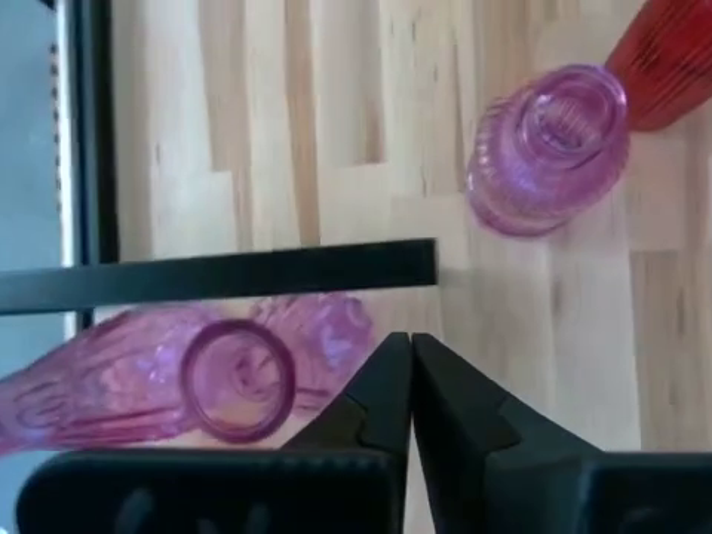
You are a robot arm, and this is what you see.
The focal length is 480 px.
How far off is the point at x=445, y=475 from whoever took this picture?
75 mm
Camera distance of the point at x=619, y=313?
263 mm
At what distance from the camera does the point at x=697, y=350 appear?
254 mm
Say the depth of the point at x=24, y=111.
344 mm
